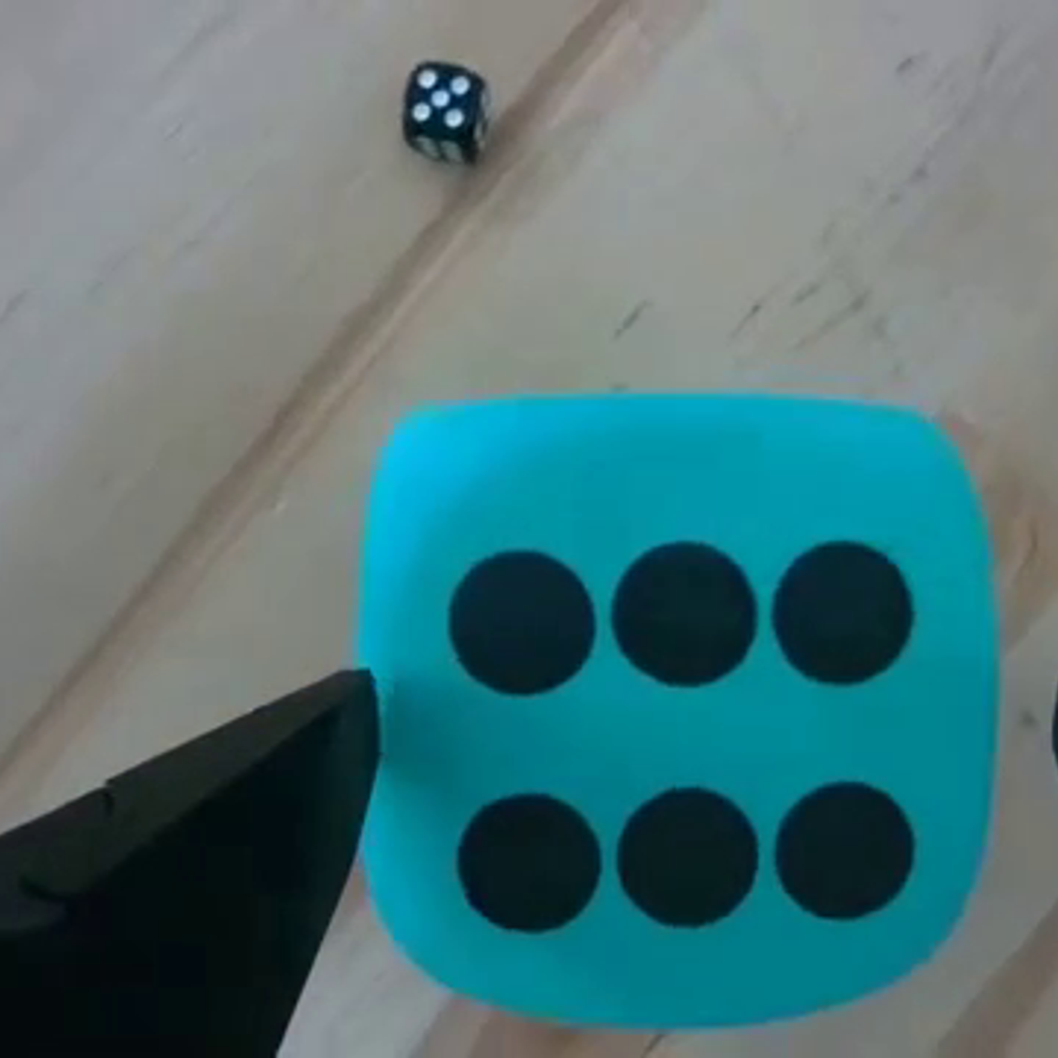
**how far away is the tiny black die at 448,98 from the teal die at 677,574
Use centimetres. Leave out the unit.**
11

